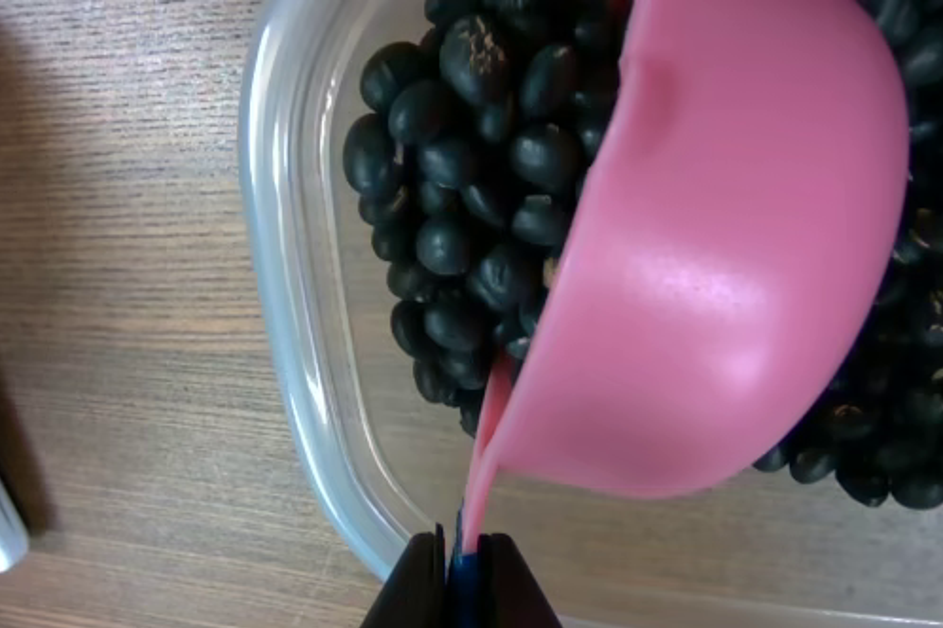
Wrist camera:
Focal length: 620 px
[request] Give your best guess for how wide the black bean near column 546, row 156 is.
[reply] 1.0 centimeters
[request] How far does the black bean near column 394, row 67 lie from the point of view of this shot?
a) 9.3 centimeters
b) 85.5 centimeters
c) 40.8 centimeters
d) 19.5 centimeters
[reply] a
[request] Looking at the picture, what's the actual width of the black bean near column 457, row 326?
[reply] 1.0 centimeters
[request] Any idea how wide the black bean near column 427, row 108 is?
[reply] 1.1 centimeters
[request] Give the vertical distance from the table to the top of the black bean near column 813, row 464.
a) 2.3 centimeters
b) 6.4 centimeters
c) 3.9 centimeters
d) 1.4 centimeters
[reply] c
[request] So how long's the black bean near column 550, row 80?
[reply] 1.0 centimeters
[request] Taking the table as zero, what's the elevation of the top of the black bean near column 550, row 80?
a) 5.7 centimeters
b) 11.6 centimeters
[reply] a
